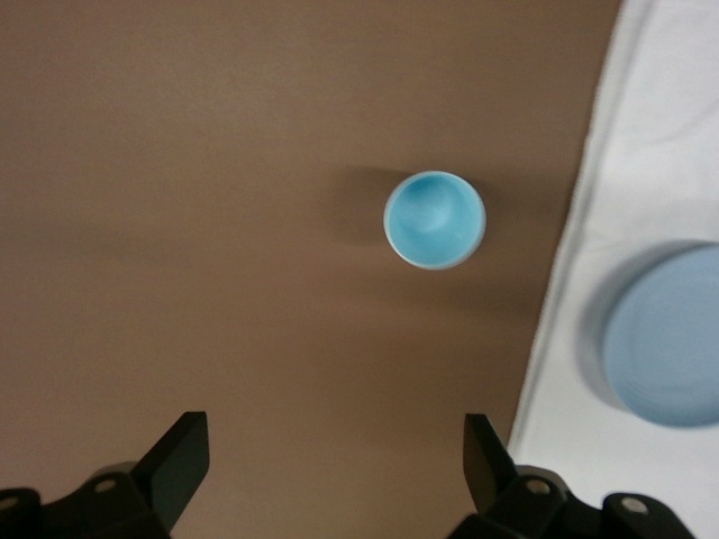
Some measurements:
How far is the surface at column 438, row 456 from me, looking through this camera? In inches, please.
19.7
Please tell me the depth of the surface at column 385, row 97 as seen from the camera. In inches, please.
15.4
How far back from the lens is the surface at column 421, row 391? In inches, please.
18.7
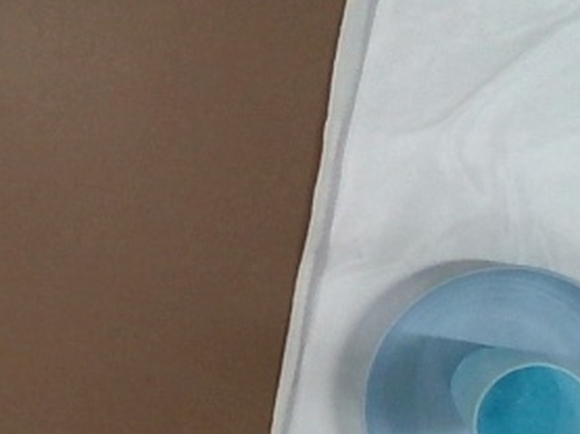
How far is the surface at column 288, row 410 from me, looking through this camera? In inches, please.
23.8
Please tell me the depth of the surface at column 528, row 30 as seen from the camera. In inches, please.
23.6
How far back from the lens is the surface at column 418, row 199? In inches, please.
23.6
